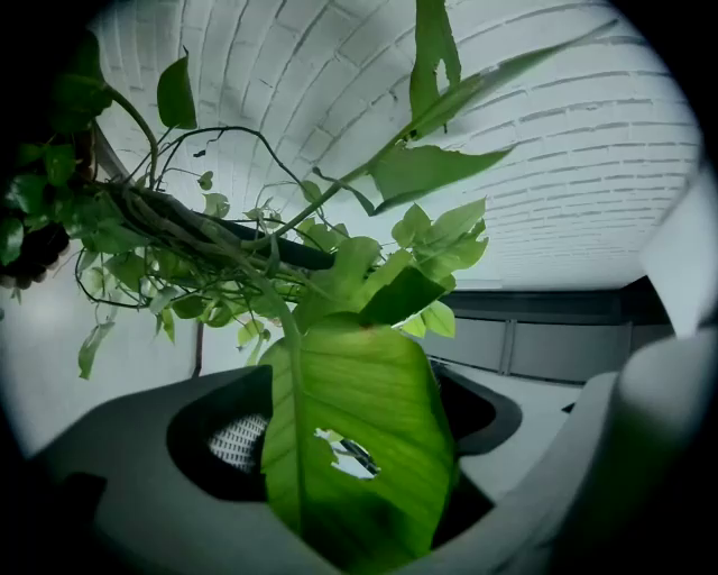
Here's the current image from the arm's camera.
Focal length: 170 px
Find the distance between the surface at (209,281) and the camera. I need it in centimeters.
26.6

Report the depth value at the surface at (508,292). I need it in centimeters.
177.0

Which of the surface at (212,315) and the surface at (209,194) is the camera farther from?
surface at (209,194)

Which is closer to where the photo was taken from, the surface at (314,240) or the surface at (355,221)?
surface at (314,240)

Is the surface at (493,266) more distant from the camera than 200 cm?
no

